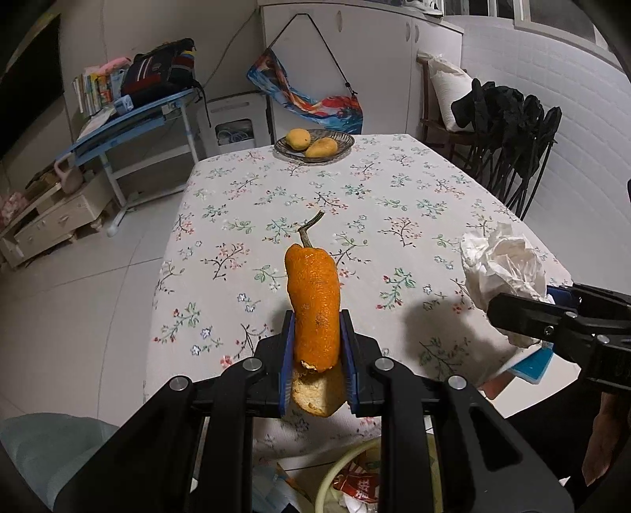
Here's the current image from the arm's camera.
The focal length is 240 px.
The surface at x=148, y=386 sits 0.143 m from the camera.
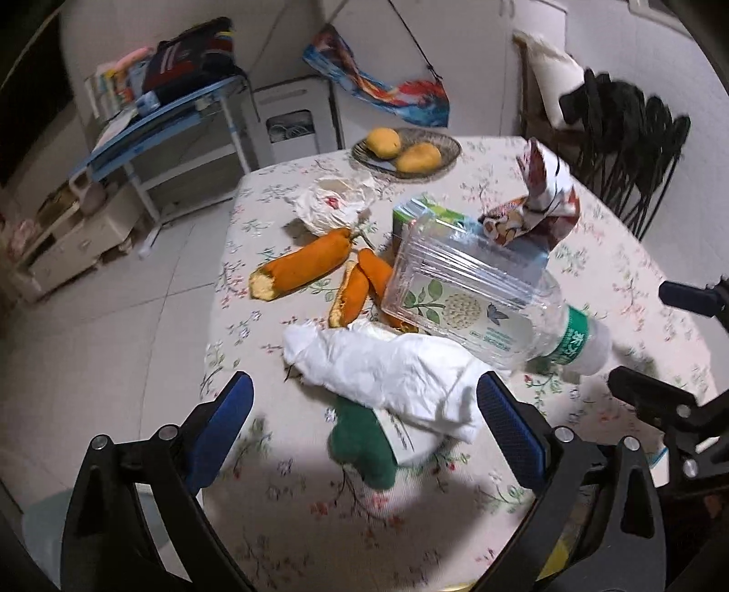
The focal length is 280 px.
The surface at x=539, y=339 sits 0.137 m from the camera.
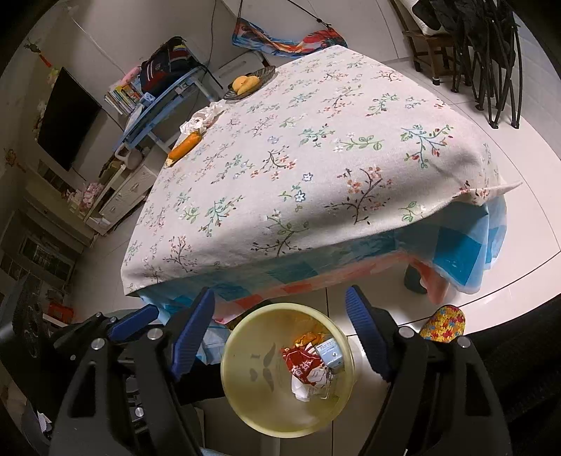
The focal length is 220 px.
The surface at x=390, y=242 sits 0.235 m from the camera.
